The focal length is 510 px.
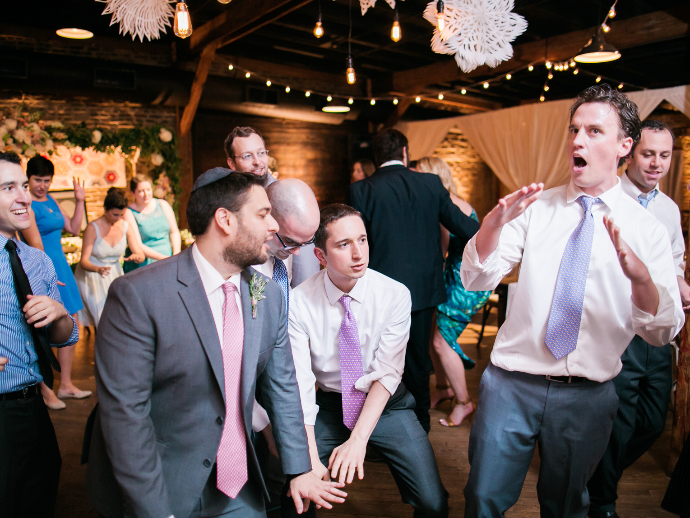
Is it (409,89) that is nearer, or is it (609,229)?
(609,229)

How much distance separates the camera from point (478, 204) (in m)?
11.7

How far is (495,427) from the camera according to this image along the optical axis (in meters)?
1.77

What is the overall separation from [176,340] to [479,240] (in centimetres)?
97

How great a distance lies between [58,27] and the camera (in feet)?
20.6

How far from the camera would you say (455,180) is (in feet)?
37.6

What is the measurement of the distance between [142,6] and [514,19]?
2.12 meters

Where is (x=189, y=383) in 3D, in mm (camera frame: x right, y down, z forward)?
(-443, 355, 1459)

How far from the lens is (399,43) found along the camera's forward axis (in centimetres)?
746

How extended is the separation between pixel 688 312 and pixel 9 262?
2711mm

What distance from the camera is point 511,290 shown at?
2.38 metres

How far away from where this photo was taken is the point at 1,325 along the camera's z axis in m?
1.73

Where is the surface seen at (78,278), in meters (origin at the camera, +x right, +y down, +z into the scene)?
(-2.32, 0.17, 4.44)

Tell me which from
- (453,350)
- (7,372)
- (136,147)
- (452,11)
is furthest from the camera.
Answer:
(136,147)

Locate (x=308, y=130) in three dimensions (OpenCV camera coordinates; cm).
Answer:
(-67, -235, 940)

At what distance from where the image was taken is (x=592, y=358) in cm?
169

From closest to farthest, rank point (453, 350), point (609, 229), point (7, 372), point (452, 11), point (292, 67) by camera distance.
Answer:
point (609, 229), point (7, 372), point (452, 11), point (453, 350), point (292, 67)

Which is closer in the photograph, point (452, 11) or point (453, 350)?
point (452, 11)

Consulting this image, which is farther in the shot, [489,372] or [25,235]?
[25,235]

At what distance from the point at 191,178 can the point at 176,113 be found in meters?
0.96

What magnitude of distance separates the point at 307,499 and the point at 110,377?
0.76m

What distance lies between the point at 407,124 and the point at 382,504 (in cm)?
838

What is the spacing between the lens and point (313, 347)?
2.13 meters
